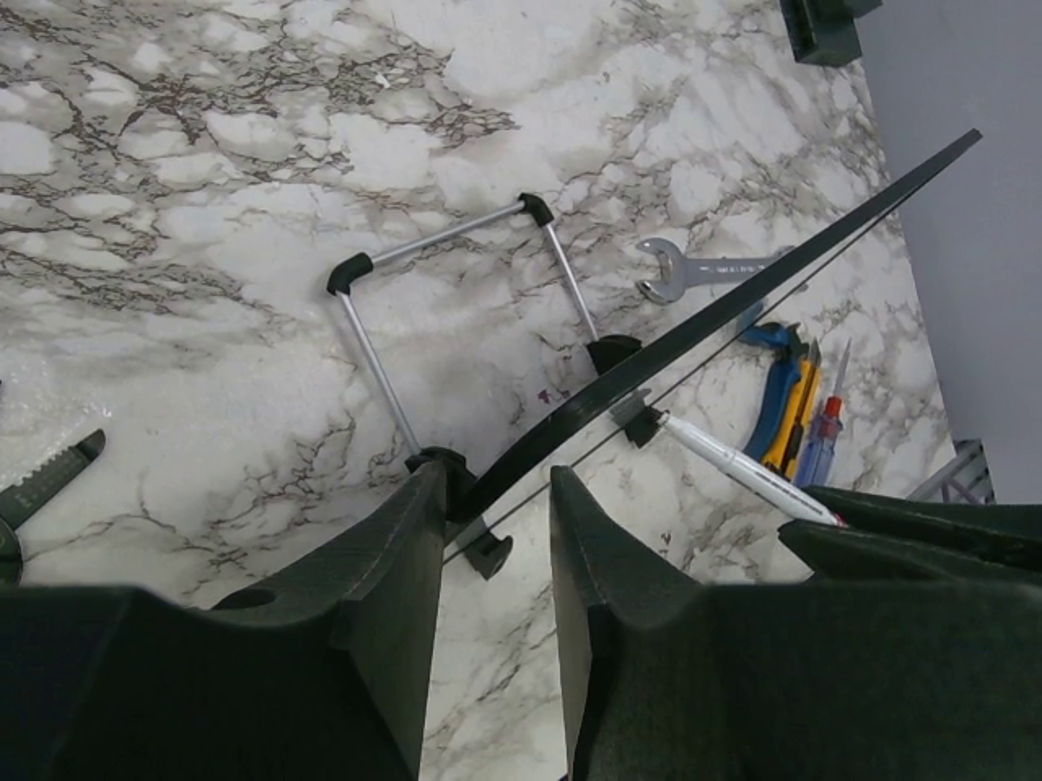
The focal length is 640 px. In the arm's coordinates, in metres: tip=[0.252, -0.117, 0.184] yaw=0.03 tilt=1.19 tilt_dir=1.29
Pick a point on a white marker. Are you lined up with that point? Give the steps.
White marker: at (733, 462)
Spot straight below the gripper: (281, 504)
Offset right in the image ≈ 0.105 m
Offset up in the image ≈ 0.011 m
Image right, in the arm's axes = (cos(yaw), sin(yaw)) = (cos(0.03), sin(0.03)) = (1.000, 0.030)
Image up, in the arm's axes = (-sin(yaw), cos(yaw)) = (-0.030, 1.000)
Move = offset right × image right + offset up × image up = 0.105 × (1.000, 0.030) + 0.011 × (-0.030, 1.000) = (0.105, 0.014) m
Target = tip + move = (0.252, -0.117) + (0.105, 0.014) = (0.357, -0.103) m
Distance to move = √(0.105² + 0.014²) = 0.106 m
Lined up (within 0.02 m)? 0.106 ≥ 0.02, so no
